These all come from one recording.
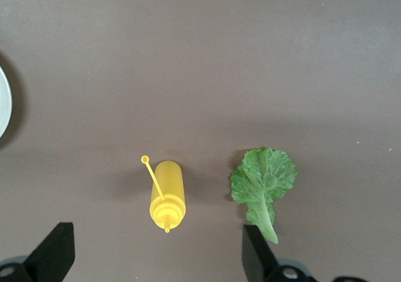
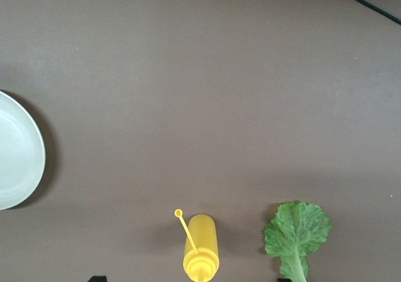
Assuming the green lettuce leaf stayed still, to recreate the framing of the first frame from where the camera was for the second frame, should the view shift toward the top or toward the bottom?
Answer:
Toward the bottom
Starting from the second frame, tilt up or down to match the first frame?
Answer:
Down
